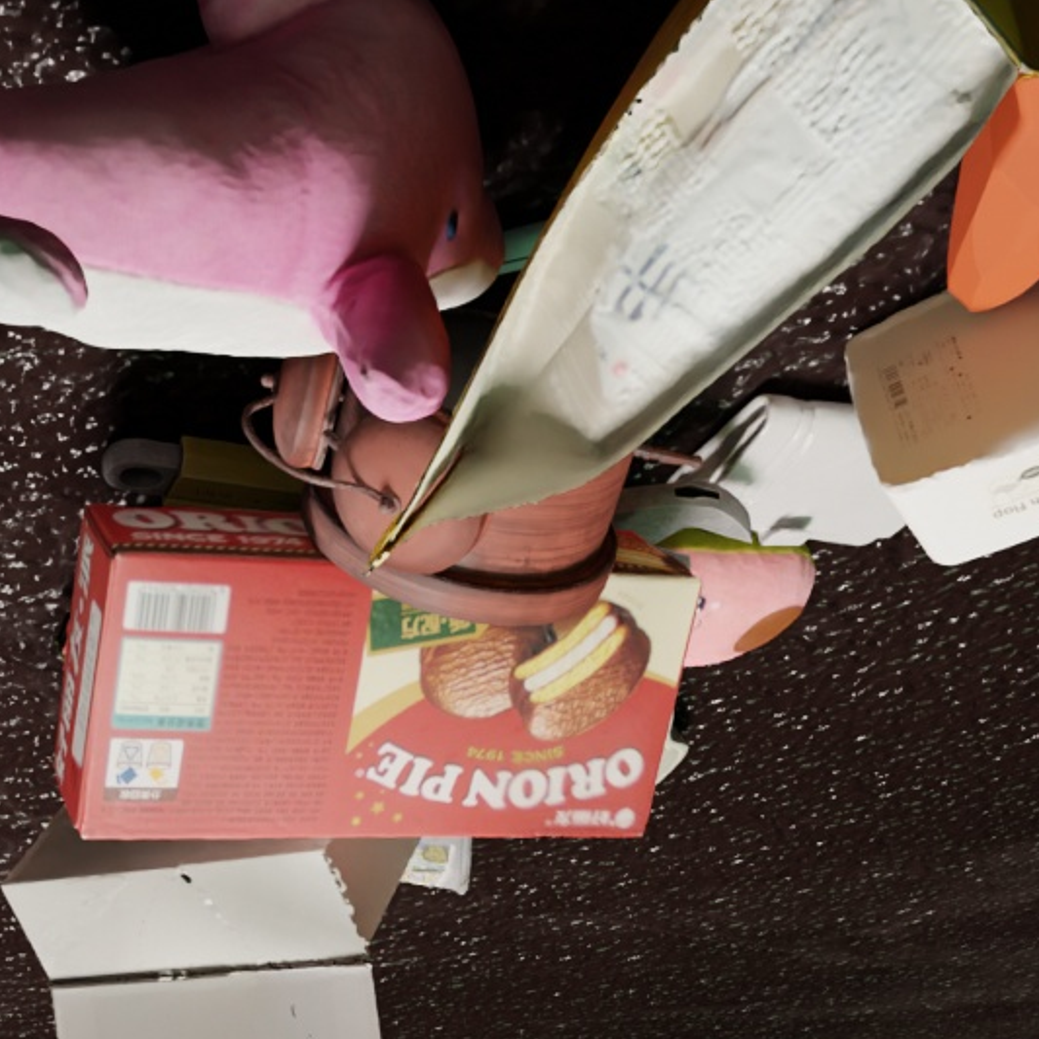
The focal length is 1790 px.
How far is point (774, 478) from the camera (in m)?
0.765
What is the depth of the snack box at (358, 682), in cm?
68.9
